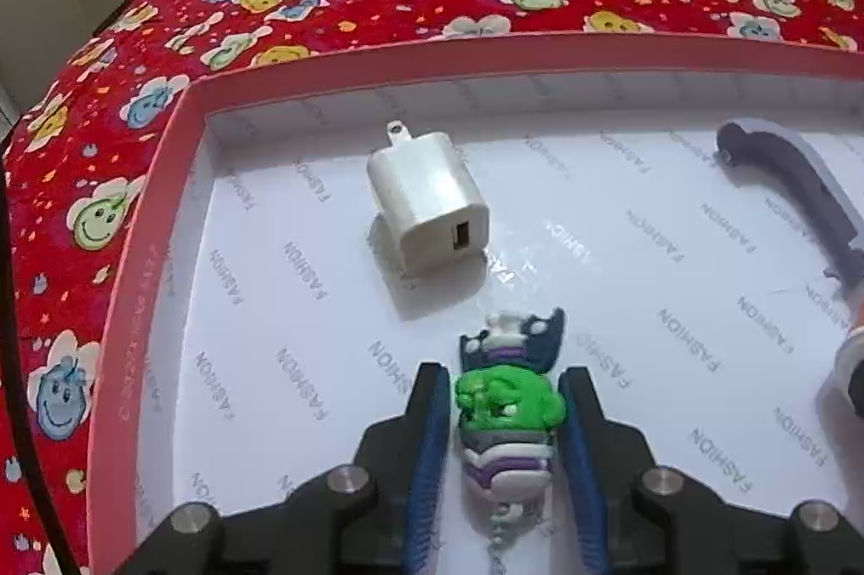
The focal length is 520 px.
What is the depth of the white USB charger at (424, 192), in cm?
13.9
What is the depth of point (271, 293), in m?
0.144
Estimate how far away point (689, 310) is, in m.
0.144
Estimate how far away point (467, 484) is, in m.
0.118
